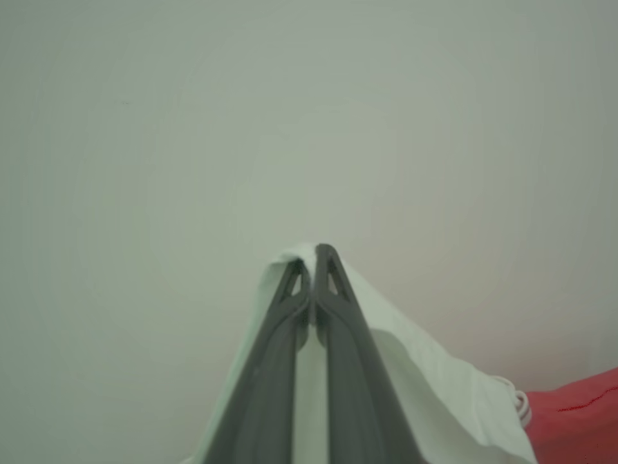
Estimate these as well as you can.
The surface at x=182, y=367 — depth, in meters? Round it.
Approx. 0.25 m
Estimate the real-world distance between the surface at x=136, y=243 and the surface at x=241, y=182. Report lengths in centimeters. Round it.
Approx. 10 cm
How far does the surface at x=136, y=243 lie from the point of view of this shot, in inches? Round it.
Approx. 9 in
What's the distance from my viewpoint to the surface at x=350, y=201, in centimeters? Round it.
Approx. 30 cm
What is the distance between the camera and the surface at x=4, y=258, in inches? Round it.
Approx. 9 in
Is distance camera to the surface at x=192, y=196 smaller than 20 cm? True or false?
False
